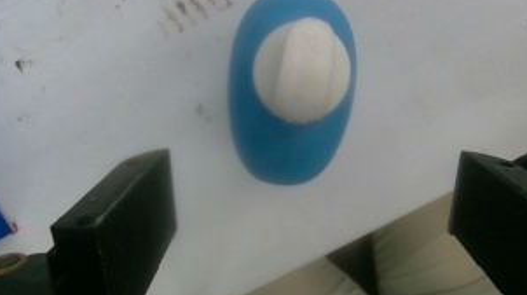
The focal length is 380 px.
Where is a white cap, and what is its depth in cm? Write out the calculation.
Position in the image: (302, 60)
Endpoints: (279, 27), (323, 116)
Apparent span = √((323 − 279)² + (116 − 27)²) = 99 px
Physical span ≈ 3.3 cm
Distance = focal length × physical span / apparent span = 380 × 3.3 / 99 = 12.7 cm
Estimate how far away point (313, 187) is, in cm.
32.6
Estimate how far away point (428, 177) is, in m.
0.330
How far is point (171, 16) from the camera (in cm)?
29.6
